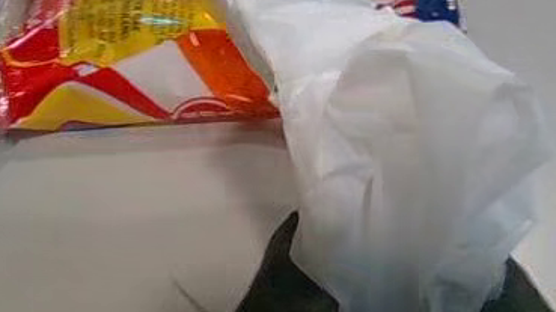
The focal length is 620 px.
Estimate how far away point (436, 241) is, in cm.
6.9
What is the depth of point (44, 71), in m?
0.145
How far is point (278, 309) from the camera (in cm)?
6.7
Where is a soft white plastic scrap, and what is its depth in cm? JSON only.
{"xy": [415, 137], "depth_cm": 7.1}
